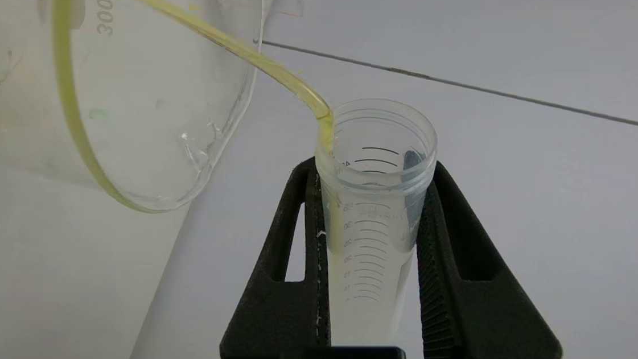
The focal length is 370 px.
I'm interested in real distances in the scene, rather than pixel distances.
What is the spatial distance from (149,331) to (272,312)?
0.895ft

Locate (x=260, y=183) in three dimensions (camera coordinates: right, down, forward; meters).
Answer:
(-0.056, 0.004, 0.366)

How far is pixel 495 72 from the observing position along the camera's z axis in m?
0.394

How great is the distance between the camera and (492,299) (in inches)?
4.04

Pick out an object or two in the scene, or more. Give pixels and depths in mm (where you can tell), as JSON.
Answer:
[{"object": "beaker", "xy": [140, 87]}, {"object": "test tube", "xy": [372, 218], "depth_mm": 144}]

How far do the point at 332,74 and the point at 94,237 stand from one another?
0.274 m

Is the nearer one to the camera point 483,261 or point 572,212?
point 483,261

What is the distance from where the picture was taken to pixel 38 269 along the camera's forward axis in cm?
19.3

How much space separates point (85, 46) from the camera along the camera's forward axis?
190mm

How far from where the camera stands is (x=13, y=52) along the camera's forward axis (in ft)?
0.508

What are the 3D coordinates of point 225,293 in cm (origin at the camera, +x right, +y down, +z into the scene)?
(-8.3, 10.1, 33.3)

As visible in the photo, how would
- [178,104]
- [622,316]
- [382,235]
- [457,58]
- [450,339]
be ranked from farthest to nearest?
[457,58]
[622,316]
[178,104]
[382,235]
[450,339]

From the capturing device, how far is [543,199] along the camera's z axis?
348 mm

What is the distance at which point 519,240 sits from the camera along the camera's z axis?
0.337 meters

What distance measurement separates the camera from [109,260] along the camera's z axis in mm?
248

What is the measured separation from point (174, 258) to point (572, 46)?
471 mm

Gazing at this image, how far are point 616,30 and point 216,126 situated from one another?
44.9 centimetres
